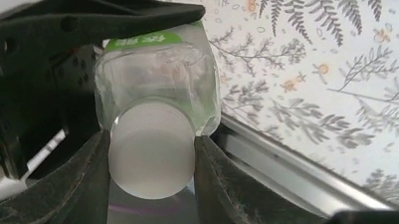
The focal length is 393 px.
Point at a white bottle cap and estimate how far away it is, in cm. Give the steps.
Location: (152, 157)
Edge pixels: (152, 101), (152, 199)
Size in the image = 199 − 101 = 98 px
Physical size ≈ 3.6 cm
Distance = focal length × physical size ÷ size in the image = 393 × 3.6 ÷ 98 = 14.4 cm
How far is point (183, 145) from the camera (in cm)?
13.8
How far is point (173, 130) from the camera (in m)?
0.138
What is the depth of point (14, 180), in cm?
20.6
